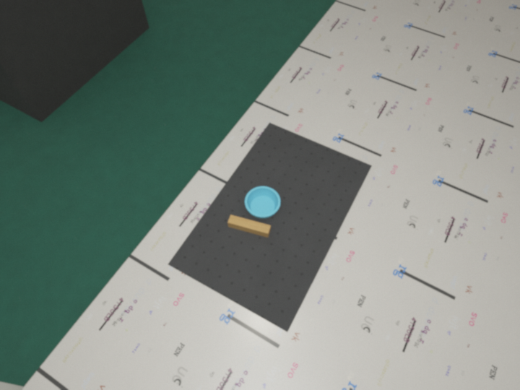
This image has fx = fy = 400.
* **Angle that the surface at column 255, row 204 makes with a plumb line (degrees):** 89°
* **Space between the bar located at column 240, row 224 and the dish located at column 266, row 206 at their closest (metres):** 0.011 m
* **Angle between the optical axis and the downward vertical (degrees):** 31°
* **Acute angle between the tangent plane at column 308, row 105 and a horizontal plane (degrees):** 0°
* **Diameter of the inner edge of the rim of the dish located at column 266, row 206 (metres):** 0.065 m
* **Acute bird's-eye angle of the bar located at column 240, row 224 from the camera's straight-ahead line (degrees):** 73°
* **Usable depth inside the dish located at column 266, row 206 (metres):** 0.020 m
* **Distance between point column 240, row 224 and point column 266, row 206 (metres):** 0.076 m
